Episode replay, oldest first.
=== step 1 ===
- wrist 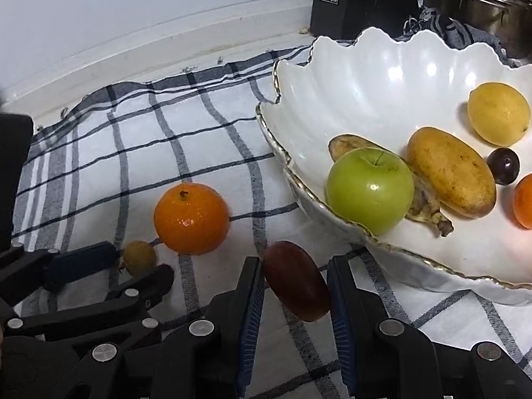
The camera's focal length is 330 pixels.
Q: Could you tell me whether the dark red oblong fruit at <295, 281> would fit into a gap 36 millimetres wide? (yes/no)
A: yes
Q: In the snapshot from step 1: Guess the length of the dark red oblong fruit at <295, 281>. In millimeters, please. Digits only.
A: 33
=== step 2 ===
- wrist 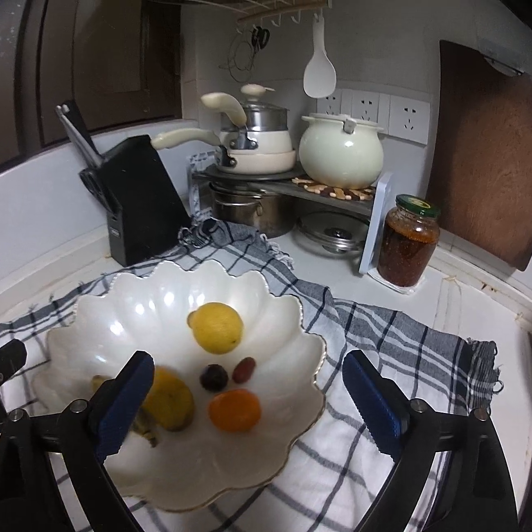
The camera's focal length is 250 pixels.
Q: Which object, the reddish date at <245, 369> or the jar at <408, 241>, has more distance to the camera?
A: jar
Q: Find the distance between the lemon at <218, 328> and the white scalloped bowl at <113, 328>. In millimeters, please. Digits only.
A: 143
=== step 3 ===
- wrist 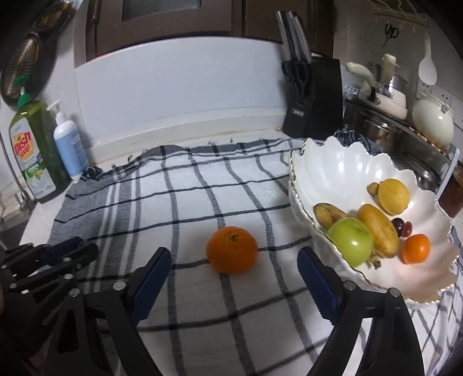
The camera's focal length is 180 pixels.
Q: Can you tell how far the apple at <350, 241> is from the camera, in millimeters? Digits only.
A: 125
